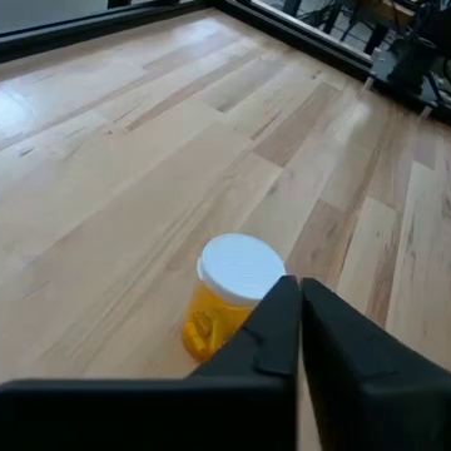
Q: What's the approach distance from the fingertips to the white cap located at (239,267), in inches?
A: 3.5 inches
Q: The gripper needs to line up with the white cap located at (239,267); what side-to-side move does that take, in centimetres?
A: 2.3 centimetres left
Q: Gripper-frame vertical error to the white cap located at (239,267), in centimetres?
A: 3.2 centimetres down
